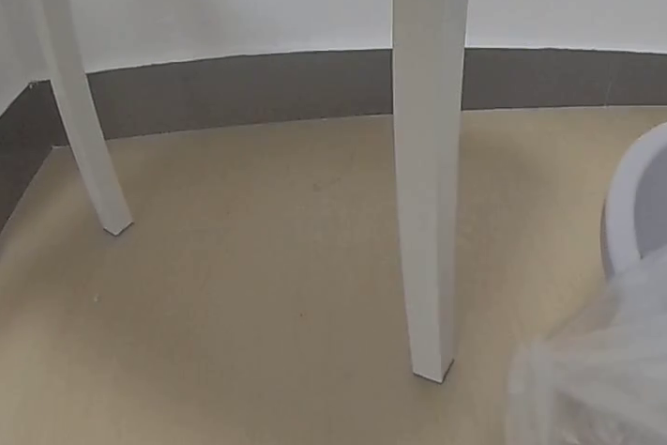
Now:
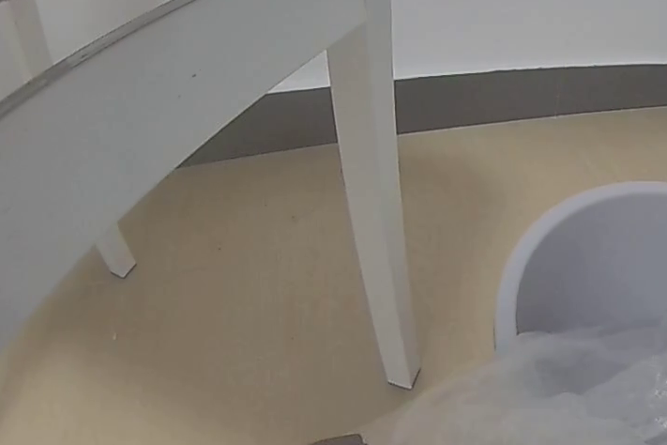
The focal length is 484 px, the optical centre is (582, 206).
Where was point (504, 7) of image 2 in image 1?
out of view
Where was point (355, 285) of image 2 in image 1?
[380, 262]
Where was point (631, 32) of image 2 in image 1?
out of view
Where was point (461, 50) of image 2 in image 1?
[511, 23]
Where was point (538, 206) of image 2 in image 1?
[591, 192]
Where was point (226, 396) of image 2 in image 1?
[215, 377]
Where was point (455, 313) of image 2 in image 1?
[497, 298]
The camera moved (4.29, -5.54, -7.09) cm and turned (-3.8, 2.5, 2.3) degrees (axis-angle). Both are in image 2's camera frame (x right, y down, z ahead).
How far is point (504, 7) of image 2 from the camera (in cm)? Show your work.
Match in image 1: out of view, so can't triangulate
Depth by eye ~ 65.1 cm
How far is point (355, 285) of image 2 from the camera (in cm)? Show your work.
Match in image 1: (380, 262)
Lens distortion: too large to triangulate
Depth by eye ~ 49.7 cm
